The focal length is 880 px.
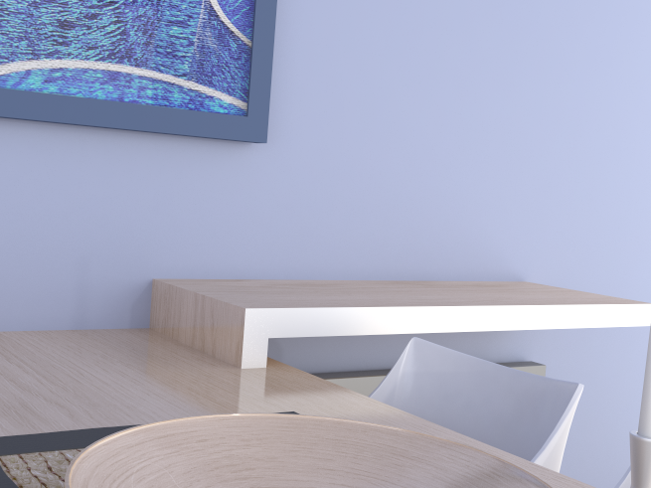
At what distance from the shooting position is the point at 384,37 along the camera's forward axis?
2467mm

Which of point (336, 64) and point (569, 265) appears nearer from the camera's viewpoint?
point (336, 64)

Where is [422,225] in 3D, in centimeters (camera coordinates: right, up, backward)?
(28, 6, -261)

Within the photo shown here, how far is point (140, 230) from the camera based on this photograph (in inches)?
82.8

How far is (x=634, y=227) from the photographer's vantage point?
3.16 metres

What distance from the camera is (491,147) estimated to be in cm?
274

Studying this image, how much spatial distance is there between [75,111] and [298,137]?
2.11ft

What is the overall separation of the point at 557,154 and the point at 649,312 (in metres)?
0.65

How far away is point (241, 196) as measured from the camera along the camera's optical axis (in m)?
2.25

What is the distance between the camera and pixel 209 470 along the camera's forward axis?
100 centimetres

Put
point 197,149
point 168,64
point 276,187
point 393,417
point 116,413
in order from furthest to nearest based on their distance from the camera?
point 276,187 > point 197,149 > point 168,64 > point 393,417 > point 116,413

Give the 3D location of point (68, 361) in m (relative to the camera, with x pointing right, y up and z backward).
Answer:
(-0.50, -0.23, -1.69)

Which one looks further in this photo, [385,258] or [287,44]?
[385,258]

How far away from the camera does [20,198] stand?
1.93 m

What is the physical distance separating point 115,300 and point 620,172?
1853 millimetres

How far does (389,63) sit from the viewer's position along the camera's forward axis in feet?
8.15

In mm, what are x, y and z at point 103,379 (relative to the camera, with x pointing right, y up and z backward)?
(-401, -245, -1574)

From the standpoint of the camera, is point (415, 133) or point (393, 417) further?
point (415, 133)

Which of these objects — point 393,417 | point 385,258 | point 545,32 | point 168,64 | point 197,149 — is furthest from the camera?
point 545,32

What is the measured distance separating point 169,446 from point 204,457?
0.14 ft

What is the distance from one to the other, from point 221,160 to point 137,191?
0.24 meters

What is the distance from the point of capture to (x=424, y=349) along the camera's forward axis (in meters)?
1.87

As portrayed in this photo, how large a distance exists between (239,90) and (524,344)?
4.38 ft
